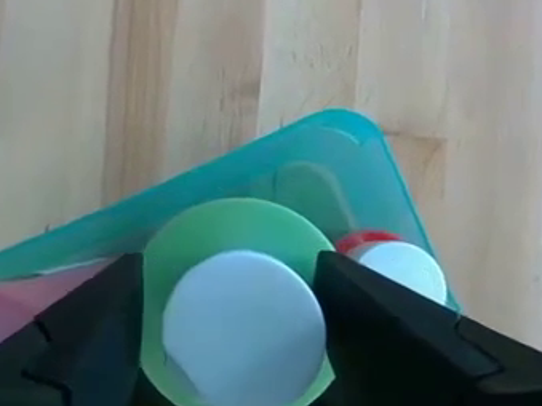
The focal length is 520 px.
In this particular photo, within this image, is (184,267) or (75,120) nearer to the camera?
(184,267)

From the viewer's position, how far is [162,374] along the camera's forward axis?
105 millimetres

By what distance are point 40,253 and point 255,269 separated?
0.119 metres

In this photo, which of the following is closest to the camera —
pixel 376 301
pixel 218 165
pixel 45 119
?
pixel 376 301

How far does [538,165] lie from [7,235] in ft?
0.840

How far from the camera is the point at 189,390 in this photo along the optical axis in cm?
9.8

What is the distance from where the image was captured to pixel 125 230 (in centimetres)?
19.2

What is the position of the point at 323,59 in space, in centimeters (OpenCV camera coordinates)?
(2.4, -6.9, 25.7)

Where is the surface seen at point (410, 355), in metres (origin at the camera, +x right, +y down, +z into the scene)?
(0.018, 0.021, 0.075)

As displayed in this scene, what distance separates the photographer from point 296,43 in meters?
0.256

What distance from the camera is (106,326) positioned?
0.238ft

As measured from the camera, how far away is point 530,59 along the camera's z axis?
0.861 feet

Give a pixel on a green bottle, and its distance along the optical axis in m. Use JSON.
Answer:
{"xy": [240, 331], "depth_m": 0.095}

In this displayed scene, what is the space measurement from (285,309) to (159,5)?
0.205 metres

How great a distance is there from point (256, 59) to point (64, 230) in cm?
12.6

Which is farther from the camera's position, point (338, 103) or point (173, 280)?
point (338, 103)

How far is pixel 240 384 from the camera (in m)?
0.095

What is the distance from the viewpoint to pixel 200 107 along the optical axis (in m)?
0.252
